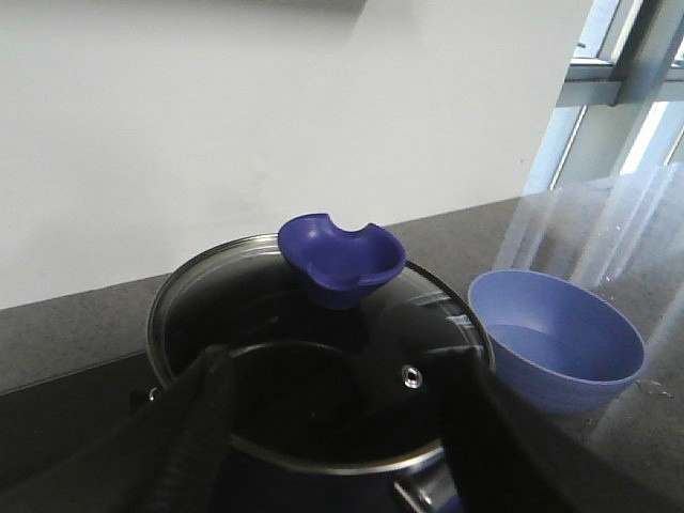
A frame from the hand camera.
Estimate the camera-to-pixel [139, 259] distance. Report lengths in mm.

489

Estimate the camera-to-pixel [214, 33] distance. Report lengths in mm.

430

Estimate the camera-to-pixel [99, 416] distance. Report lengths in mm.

365

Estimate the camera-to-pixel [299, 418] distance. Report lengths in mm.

211

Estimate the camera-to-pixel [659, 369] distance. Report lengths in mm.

527

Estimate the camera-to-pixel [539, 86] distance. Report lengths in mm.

734

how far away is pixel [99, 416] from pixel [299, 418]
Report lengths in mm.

220

